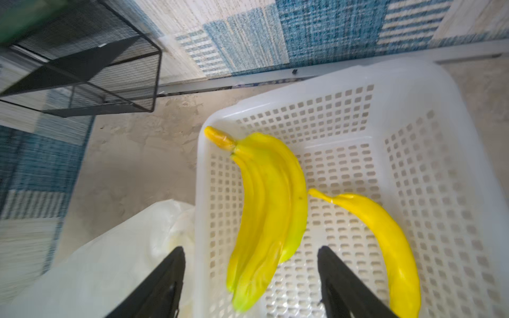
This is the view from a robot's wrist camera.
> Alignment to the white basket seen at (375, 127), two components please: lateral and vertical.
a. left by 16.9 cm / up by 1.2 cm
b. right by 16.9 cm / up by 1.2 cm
b
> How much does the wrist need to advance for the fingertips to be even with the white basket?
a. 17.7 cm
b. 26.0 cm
a
